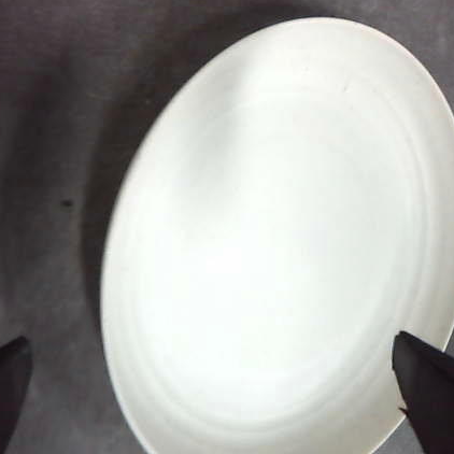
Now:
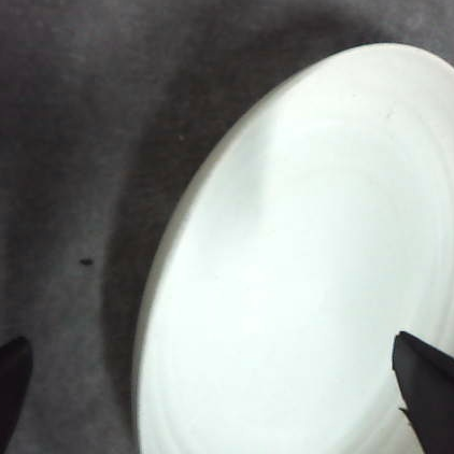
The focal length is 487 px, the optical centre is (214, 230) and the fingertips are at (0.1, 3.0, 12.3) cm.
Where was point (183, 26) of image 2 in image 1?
[146, 9]
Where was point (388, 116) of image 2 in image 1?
[345, 89]
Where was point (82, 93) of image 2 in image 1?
[59, 62]
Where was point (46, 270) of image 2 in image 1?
[33, 207]
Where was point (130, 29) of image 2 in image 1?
[100, 12]
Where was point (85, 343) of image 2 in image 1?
[67, 272]
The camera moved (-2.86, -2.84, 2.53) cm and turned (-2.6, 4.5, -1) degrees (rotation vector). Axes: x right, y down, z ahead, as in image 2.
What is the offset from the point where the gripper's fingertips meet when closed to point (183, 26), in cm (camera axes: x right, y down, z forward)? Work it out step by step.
In image 1: (146, 9)
Lens distortion: small
Corrected for the turn = (146, 9) rotated by (2.6, -4.5, 1) degrees = (109, -23)
Parallax in x = 109 - 183 = -74 px
Pixels from centre = 109 - 214 = -105 px
Depth = (focal length * move right - pixels from centre * move ahead) / parallax = (487 * (-2.86) - (-105) * 2.53) / (-74) = (-1392.82 - (-265.65)) / (-74) = -1127.17 / (-74) = 15.2 cm
Right of the camera = (x - centre x) * depth / focal length = (183 - 214) * 15.2 / 487 = -1.0 cm
Down from the camera = (y - centre y) * depth / focal length = (26 - 230) * 15.2 / 487 = -6.4 cm
Offset = (right, down, depth) - fingertips = (-1.0, -6.4, 15.2) - (0.1, 3.0, 12.3) = (-1.1, -9.4, 2.9) cm
If I closed now, would that point be between the fingertips? no
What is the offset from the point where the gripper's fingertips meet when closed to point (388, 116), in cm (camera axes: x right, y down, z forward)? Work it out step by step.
In image 1: (345, 89)
Lens distortion: small
Corrected for the turn = (345, 89) rotated by (2.6, -4.5, 1) degrees = (309, 69)
Parallax in x = 309 - 388 = -79 px
Pixels from centre = 309 - 214 = 95 px
Depth = (focal length * move right - pixels from centre * move ahead) / parallax = (487 * (-2.86) - 95 * 2.53) / (-79) = (-1392.82 - 240.35) / (-79) = -1633.17 / (-79) = 20.7 cm
Right of the camera = (x - centre x) * depth / focal length = (388 - 214) * 20.7 / 487 = 7.4 cm
Down from the camera = (y - centre y) * depth / focal length = (116 - 230) * 20.7 / 487 = -4.8 cm
Offset = (right, down, depth) - fingertips = (7.4, -4.8, 20.7) - (0.1, 3.0, 12.3) = (7.3, -7.8, 8.4) cm
If I closed now, would that point be between the fingertips? no
